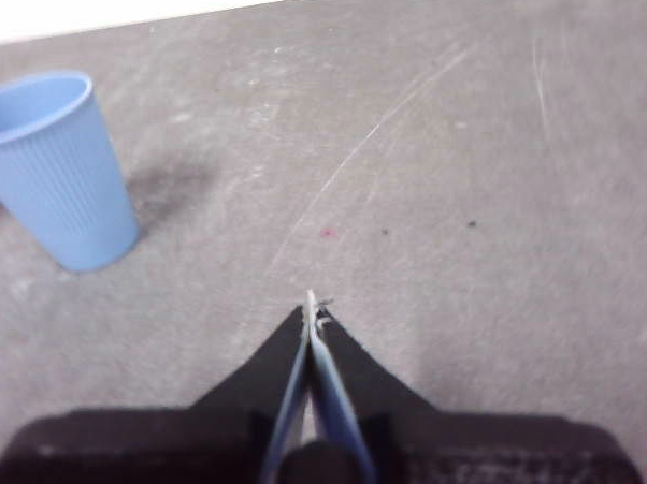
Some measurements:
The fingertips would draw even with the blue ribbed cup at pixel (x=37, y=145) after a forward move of 140 mm.
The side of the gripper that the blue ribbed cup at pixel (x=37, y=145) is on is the left.
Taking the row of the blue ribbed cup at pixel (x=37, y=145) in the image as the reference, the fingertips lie below it.
